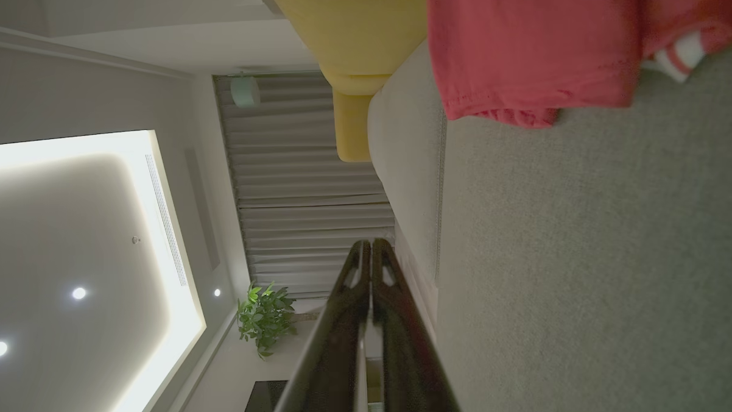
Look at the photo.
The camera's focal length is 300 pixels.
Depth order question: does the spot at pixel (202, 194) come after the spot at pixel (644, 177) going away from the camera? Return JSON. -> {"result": true}
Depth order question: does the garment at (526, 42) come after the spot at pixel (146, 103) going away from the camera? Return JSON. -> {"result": false}
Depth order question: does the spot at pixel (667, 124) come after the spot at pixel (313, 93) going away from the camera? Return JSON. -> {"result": false}
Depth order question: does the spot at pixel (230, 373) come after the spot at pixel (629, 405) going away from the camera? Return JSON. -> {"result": true}
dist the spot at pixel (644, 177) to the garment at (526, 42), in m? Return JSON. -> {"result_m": 0.08}
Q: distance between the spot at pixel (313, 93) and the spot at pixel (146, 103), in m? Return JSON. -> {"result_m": 1.63}
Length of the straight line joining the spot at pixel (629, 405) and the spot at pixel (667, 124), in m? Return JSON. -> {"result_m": 0.12}
